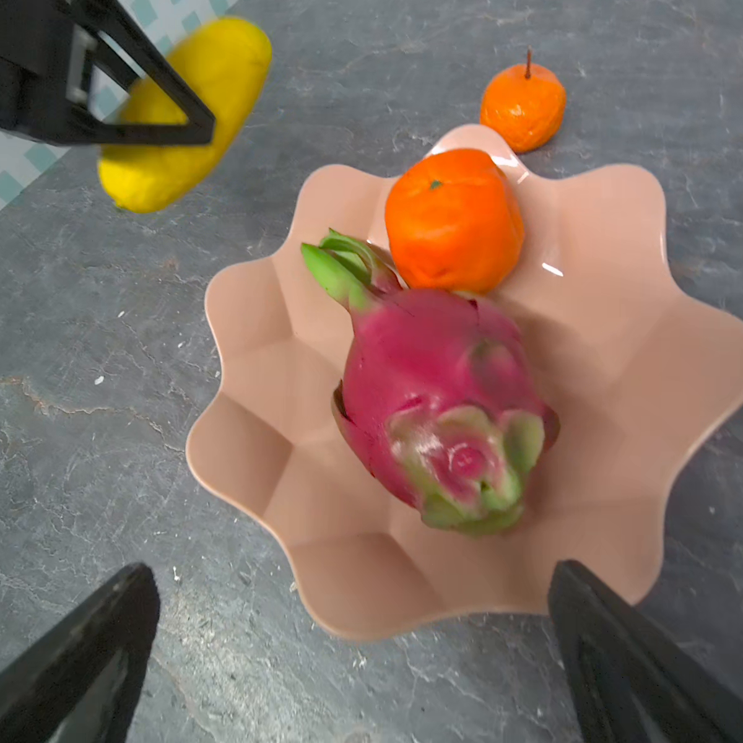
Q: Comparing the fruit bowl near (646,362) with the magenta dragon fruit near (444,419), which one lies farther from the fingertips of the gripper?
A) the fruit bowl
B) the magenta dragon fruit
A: A)
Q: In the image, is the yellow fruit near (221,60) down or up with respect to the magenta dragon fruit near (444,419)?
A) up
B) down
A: A)
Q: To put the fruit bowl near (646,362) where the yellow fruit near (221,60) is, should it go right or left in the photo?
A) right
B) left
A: B)
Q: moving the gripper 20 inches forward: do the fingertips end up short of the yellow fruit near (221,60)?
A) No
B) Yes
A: A)
